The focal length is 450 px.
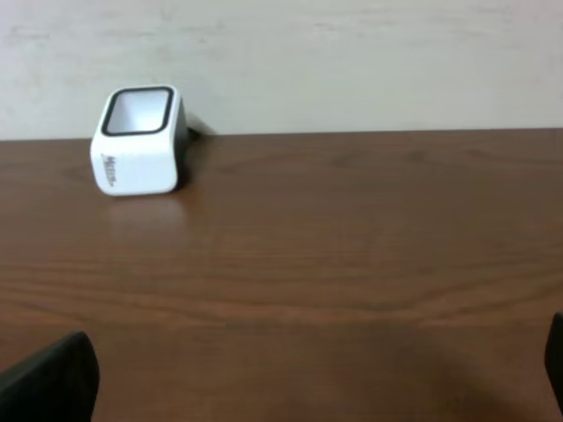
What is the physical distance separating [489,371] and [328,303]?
119 millimetres

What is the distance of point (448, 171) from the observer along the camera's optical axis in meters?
0.497

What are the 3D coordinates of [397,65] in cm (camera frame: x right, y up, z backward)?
(14.7, 18.5, -55.1)

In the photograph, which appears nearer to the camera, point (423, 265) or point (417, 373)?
point (417, 373)

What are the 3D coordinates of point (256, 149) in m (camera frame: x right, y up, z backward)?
(-0.031, 0.081, -0.582)

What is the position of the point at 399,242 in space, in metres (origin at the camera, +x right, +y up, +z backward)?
(0.106, -0.028, -0.394)

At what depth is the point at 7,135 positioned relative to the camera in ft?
2.188

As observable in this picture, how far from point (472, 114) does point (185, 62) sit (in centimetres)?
38.4

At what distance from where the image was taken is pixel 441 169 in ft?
1.645

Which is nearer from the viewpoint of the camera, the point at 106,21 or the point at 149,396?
the point at 149,396

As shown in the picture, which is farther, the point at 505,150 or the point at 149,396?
the point at 505,150

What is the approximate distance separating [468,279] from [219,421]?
21.3cm

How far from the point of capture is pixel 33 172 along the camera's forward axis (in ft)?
1.876

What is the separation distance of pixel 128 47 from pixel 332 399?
0.499m

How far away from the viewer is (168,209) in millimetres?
473

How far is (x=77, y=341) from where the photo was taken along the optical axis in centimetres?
9.3

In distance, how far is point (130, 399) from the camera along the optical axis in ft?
0.936

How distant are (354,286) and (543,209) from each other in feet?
0.714

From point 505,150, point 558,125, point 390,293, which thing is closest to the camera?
point 390,293

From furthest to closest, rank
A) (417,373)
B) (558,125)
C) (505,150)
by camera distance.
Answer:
(558,125)
(505,150)
(417,373)

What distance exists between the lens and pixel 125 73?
597 mm

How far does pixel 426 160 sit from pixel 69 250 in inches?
15.51

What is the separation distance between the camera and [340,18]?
529 mm
